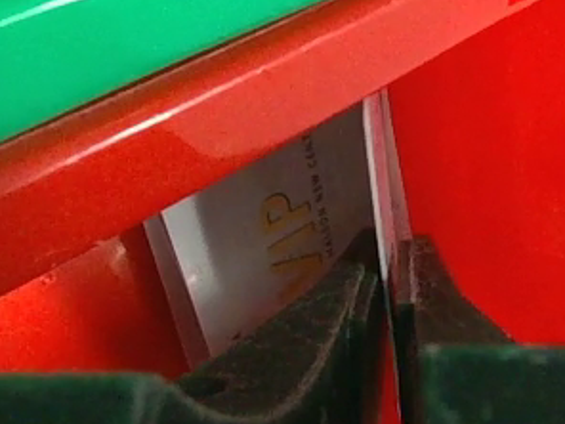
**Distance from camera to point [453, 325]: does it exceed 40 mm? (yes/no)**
Yes

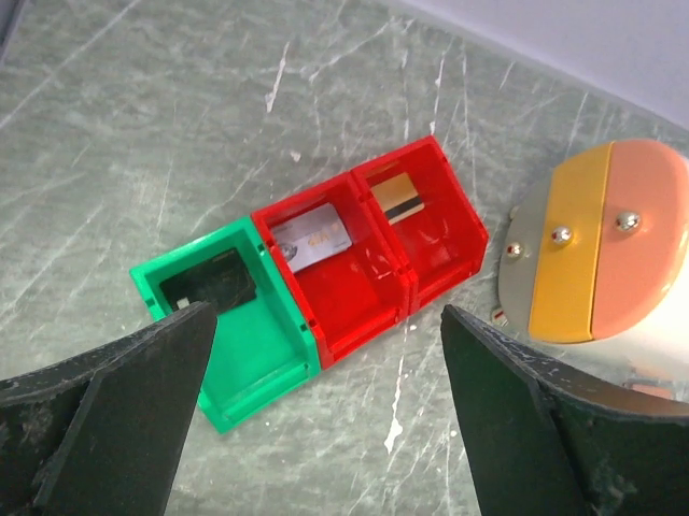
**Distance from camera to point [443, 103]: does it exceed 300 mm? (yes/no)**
Yes

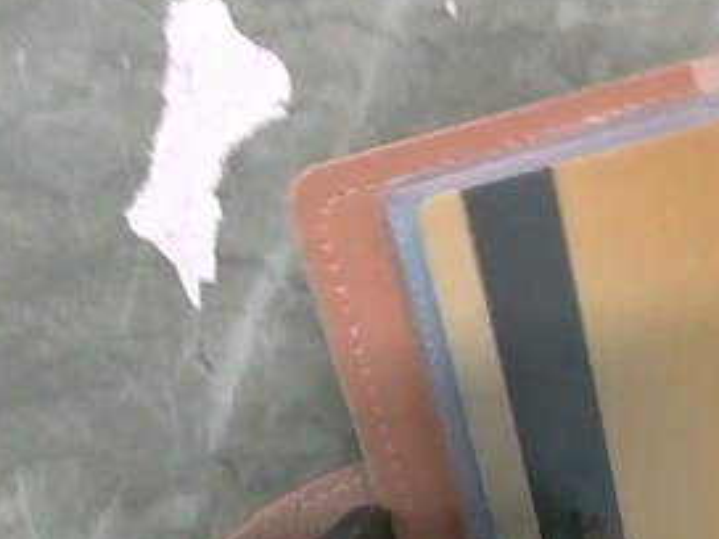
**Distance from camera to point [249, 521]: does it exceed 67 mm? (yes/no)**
Yes

